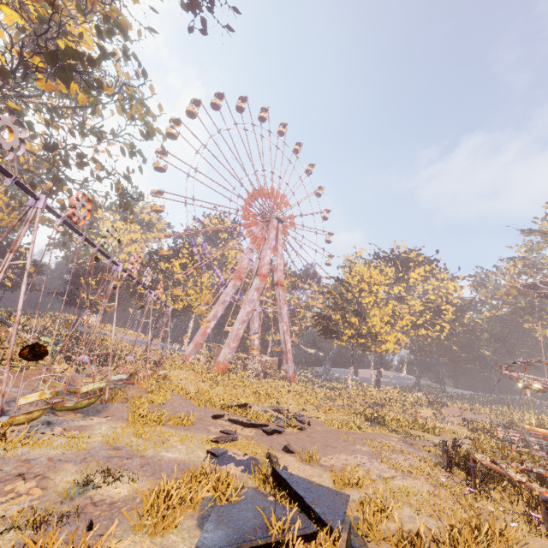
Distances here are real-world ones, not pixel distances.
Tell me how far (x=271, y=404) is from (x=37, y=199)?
18.4m

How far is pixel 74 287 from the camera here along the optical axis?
4306 cm

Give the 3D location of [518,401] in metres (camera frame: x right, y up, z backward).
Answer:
(57.88, -30.11, -64.88)

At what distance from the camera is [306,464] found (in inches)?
343

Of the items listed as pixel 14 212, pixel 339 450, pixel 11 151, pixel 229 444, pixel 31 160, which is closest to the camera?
pixel 11 151

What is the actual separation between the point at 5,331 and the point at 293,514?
19.9m

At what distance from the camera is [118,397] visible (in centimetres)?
1423

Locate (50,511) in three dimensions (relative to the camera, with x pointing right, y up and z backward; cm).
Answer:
(-373, -397, -458)

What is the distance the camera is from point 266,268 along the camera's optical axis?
43.3m

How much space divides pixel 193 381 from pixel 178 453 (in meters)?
17.8

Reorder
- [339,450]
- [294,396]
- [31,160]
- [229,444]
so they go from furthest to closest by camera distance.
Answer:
[294,396] > [31,160] > [339,450] > [229,444]

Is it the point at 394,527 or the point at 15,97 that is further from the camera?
the point at 15,97

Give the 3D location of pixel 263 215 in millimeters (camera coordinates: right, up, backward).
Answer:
(-1969, 10790, -50406)

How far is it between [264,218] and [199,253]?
1331 centimetres

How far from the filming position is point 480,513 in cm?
644

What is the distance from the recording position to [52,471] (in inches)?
223

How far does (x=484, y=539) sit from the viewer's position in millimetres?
4750

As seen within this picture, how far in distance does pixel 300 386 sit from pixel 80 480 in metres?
38.1

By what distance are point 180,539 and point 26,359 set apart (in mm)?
3751

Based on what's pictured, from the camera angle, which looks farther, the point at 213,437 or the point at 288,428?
the point at 288,428

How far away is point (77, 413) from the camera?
1073cm

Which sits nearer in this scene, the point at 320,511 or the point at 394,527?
the point at 320,511

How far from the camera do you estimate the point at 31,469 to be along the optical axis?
5.54 m
